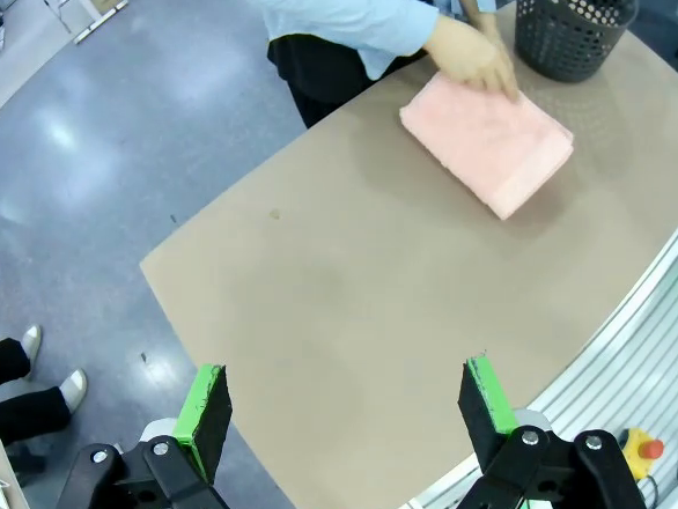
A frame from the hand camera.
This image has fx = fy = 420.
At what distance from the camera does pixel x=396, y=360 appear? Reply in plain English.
Estimated at 0.61 m.
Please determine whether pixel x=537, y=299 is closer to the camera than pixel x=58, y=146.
yes
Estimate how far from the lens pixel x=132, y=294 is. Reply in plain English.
1.69 m from the camera.
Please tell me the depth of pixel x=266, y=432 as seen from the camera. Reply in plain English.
Approximately 0.60 m.
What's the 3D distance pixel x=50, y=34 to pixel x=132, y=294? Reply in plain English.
roughly 2.23 m
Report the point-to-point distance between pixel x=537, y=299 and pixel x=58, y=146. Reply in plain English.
I get 2.56 m.
